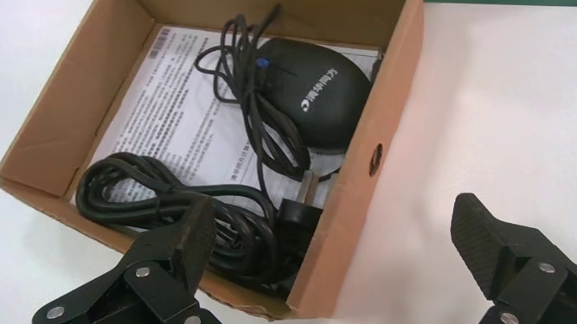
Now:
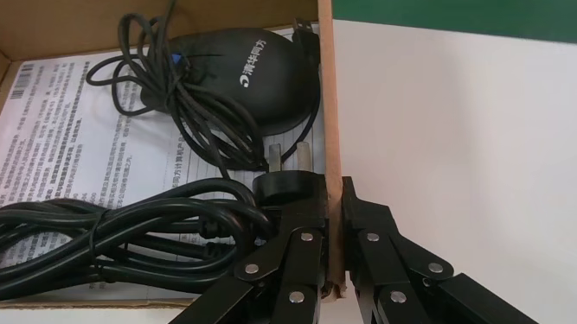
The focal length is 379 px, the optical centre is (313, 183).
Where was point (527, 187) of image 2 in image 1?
[569, 185]
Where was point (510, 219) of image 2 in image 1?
[553, 224]
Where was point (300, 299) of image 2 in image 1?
on the gripper
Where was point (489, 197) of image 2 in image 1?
[524, 198]
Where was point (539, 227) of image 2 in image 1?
out of view
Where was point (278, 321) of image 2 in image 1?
on the gripper
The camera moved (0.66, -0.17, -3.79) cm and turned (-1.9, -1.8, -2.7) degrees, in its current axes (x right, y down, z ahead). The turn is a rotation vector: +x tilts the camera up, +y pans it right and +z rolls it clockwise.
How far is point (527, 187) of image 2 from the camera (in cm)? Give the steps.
Match in image 1: (569, 185)
Lens distortion: small
Without the rotation = (569, 185) rotated by (1.9, 1.8, 2.7) degrees = (587, 185)
Disparity in x = 587 - 527 = 60 px
Pixels from centre = 587 - 313 = 274 px
Depth = (focal length · move right - pixels from centre · move ahead) / disparity = (379 · 0.66 - 274 · (-3.79)) / 60 = (250.14 - (-1038.46)) / 60 = 1288.6 / 60 = 21.5 cm
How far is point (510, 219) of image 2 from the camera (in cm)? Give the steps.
Match in image 1: (553, 224)
Lens distortion: small
Without the rotation = (553, 224) rotated by (1.9, 1.8, 2.7) degrees = (567, 224)
Disparity in x = 567 - 510 = 57 px
Pixels from centre = 567 - 313 = 254 px
Depth = (focal length · move right - pixels from centre · move ahead) / disparity = (379 · 0.66 - 254 · (-3.79)) / 57 = (250.14 - (-962.66)) / 57 = 1212.8 / 57 = 21.3 cm
